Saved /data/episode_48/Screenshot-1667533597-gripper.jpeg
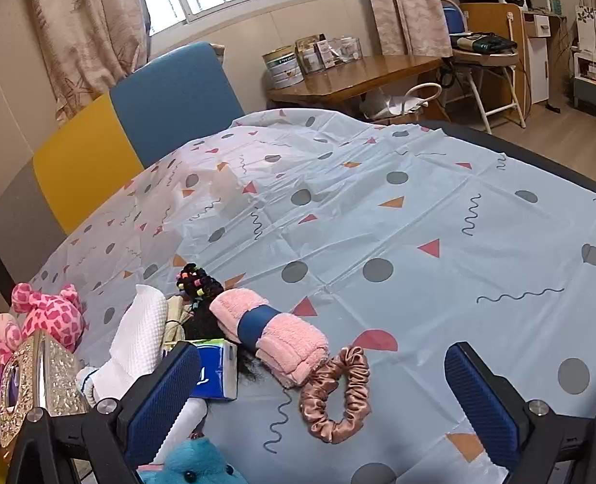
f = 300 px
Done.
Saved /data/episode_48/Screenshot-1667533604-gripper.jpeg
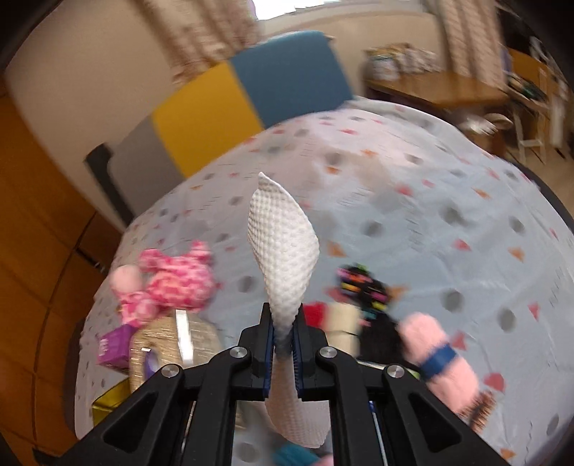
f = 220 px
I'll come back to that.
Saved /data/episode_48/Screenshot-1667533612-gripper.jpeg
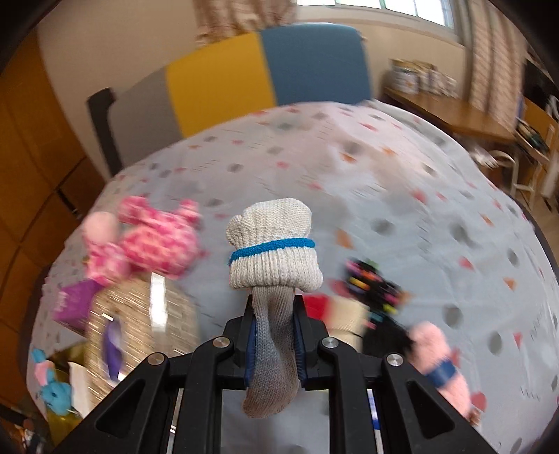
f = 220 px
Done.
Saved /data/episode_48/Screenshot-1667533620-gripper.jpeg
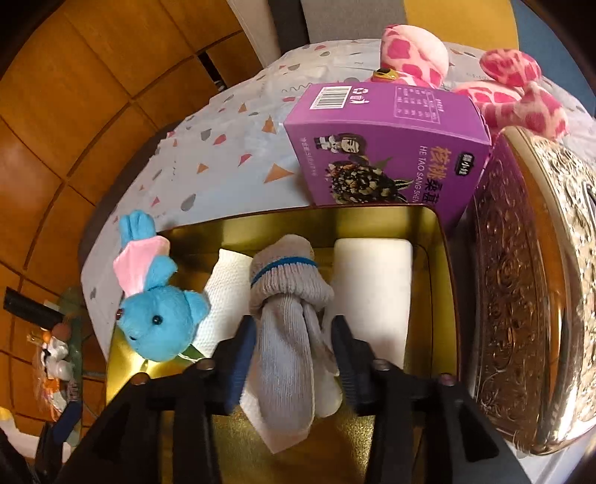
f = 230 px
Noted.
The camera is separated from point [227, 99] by 449 mm.
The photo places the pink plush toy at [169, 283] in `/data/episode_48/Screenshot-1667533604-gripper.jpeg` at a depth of 331 mm.
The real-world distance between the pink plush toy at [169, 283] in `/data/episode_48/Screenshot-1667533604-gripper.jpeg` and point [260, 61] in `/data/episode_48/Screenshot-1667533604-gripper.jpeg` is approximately 791 mm.
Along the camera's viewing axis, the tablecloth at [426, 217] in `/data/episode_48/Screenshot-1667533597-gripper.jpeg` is 326 mm out.
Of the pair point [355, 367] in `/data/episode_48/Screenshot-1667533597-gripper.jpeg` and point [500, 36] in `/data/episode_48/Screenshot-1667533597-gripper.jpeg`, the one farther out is point [500, 36] in `/data/episode_48/Screenshot-1667533597-gripper.jpeg`.
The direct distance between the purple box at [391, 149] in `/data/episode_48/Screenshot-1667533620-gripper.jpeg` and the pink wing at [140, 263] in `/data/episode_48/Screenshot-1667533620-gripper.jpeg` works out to 212 mm.
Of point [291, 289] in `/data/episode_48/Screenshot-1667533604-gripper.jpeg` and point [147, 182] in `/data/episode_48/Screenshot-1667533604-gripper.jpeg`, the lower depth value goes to point [291, 289] in `/data/episode_48/Screenshot-1667533604-gripper.jpeg`.
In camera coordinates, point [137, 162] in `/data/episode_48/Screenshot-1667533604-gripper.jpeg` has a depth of 786 mm.
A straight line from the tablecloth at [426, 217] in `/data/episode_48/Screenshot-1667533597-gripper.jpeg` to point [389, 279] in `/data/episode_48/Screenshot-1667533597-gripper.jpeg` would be 100 mm long.
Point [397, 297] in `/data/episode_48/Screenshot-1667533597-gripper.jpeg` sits 262 mm from the camera.
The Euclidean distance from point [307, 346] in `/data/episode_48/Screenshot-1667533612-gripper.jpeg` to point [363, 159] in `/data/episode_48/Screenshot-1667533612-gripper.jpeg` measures 377 mm.
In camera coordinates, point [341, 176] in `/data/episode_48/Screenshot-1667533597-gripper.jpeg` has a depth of 446 mm.
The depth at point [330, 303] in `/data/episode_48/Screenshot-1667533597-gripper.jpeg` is 286 mm.
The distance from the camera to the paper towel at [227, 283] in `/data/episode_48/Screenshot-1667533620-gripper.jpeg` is 198 mm.
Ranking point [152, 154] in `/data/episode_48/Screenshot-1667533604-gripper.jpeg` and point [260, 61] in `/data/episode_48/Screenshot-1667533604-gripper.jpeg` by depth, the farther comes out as point [152, 154] in `/data/episode_48/Screenshot-1667533604-gripper.jpeg`.
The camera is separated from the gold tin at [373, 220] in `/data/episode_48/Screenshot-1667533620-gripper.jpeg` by 145 mm.
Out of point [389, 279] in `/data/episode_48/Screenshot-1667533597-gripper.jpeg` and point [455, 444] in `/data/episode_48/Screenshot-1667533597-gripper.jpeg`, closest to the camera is point [455, 444] in `/data/episode_48/Screenshot-1667533597-gripper.jpeg`.
